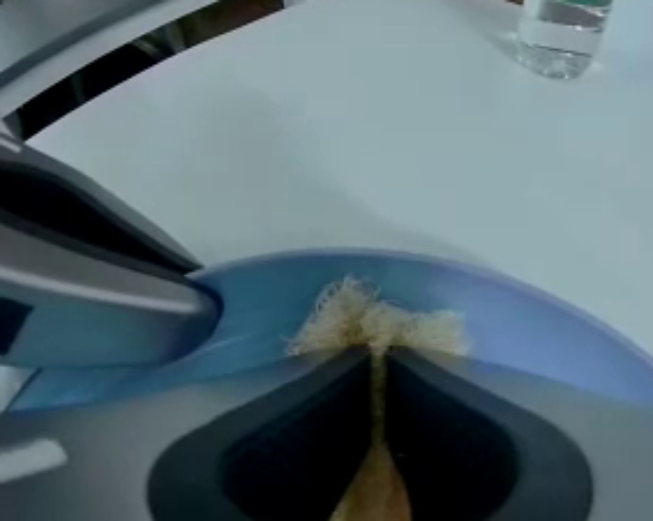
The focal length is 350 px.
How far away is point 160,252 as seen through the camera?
125 millimetres

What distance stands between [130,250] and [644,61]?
1.316 ft

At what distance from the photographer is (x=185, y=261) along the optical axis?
0.426 feet

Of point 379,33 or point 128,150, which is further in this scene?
point 379,33

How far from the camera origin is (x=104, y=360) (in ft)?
0.32

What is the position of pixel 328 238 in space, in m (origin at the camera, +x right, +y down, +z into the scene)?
(0.001, -0.010, 0.169)

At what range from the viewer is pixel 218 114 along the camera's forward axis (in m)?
0.23

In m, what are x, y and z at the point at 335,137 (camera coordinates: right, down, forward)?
(0.004, -0.074, 0.202)

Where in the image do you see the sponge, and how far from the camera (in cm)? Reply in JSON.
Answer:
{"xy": [374, 330], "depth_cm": 12.7}

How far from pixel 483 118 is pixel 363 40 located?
142mm

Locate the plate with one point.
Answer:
(575, 321)

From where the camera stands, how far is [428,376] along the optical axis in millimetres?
91

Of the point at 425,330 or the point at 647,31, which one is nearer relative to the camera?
the point at 425,330

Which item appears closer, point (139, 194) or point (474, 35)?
point (139, 194)

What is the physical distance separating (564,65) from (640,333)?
190 millimetres

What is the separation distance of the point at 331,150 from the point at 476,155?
85mm

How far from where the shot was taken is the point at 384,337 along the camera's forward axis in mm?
126

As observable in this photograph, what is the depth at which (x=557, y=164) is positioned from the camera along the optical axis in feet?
0.54

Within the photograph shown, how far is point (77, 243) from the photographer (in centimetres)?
9.7
